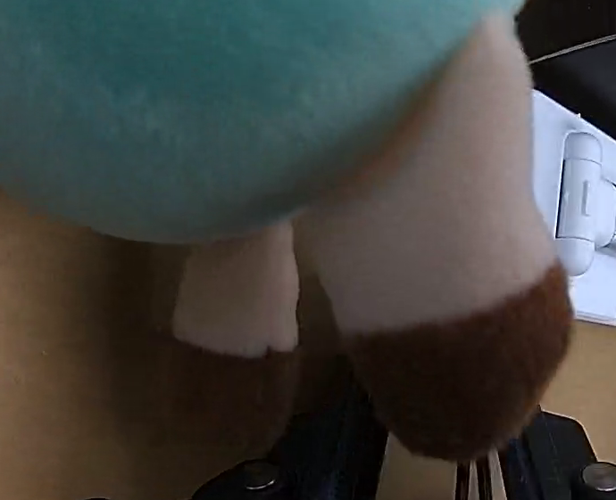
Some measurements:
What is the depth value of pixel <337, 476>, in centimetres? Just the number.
8.0
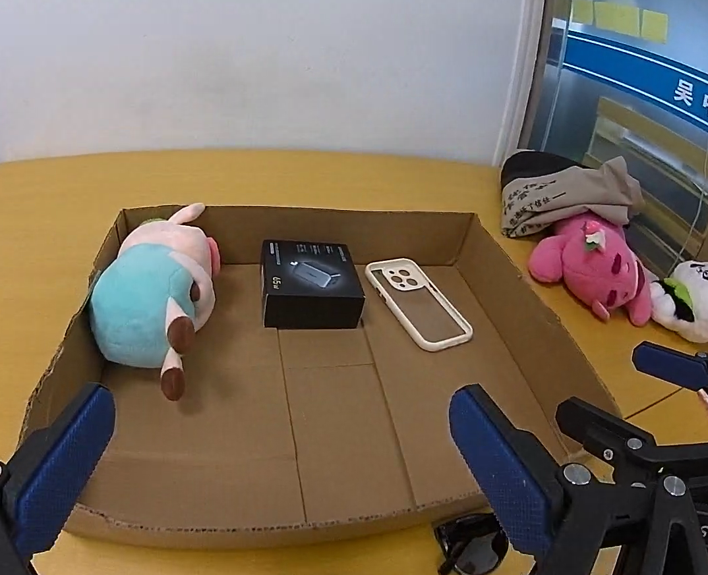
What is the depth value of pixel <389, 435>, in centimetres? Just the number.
33.4
